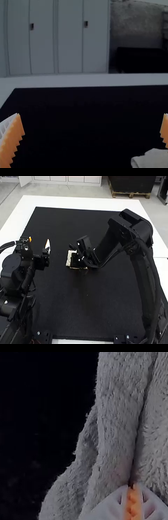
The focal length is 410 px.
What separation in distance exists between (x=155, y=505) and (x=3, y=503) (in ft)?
0.213

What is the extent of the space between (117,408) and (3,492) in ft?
0.192

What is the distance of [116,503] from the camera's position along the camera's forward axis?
12.1cm

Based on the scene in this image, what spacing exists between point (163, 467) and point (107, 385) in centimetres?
3.2

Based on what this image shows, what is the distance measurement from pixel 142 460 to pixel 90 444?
1.9 centimetres

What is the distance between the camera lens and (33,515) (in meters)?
0.146

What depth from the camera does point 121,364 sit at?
5.10 inches

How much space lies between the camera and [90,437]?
0.141 m

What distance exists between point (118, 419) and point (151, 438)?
1.2cm

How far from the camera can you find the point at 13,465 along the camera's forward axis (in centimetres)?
15.8

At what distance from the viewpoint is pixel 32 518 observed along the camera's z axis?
0.481 feet

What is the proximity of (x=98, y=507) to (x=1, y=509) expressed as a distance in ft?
0.165

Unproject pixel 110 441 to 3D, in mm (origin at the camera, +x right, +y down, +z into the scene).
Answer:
(9, 2, 133)

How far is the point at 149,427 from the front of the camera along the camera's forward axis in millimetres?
133

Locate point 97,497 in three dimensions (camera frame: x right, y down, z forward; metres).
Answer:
(0.004, 0.020, 0.132)

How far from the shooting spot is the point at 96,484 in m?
0.132

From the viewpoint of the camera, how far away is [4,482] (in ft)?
0.519

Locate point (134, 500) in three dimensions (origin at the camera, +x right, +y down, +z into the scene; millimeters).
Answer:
(15, 19, 121)
